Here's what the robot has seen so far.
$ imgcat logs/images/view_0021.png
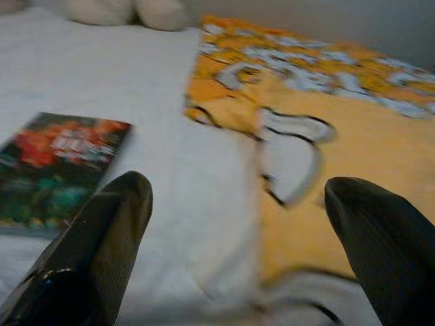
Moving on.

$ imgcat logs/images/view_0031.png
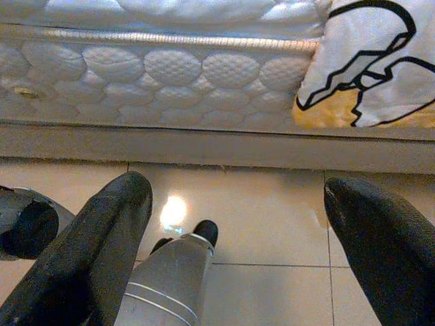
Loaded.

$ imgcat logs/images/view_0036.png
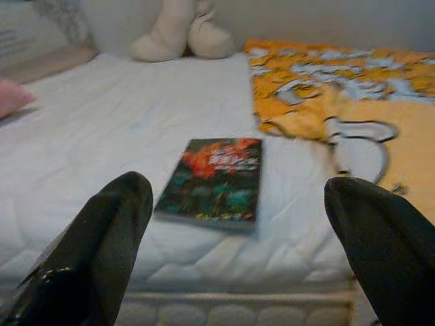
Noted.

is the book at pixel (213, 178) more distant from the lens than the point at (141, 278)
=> yes
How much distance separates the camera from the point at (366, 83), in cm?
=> ~77.6 cm
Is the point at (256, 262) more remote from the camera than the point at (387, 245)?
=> yes
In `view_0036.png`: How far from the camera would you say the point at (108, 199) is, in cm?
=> ~7.5 cm
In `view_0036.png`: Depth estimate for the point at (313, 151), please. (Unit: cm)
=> ~47.2 cm
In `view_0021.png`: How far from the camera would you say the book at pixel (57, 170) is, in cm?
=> ~33.7 cm
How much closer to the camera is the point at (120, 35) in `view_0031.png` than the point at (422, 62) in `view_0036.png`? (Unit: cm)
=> 68.1 cm
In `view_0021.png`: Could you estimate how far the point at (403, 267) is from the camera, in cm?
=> ~6.3 cm
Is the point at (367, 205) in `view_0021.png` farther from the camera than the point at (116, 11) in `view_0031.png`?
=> no
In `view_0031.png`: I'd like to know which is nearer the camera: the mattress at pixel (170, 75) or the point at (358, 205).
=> the point at (358, 205)
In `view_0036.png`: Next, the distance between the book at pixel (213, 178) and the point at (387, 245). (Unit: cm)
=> ~34.7 cm
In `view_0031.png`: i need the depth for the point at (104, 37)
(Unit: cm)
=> ~29.2 cm
